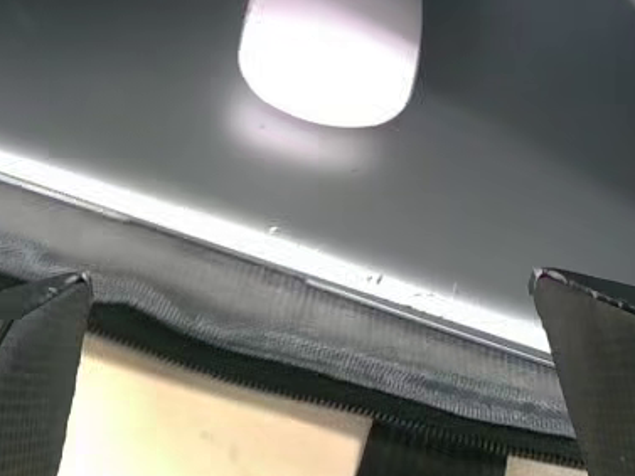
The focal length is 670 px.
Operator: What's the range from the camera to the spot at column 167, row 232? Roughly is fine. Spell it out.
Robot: seven inches
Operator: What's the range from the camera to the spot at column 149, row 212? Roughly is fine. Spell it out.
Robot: seven inches
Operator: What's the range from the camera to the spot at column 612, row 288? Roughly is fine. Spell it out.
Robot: four inches
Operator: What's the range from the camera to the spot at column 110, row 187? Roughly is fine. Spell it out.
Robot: seven inches
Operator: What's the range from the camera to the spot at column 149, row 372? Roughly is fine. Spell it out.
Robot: six inches
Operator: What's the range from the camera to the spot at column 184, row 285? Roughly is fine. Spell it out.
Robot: six inches
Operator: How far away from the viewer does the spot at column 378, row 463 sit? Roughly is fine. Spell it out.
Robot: six inches
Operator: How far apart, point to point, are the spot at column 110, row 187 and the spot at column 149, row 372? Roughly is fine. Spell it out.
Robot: two inches
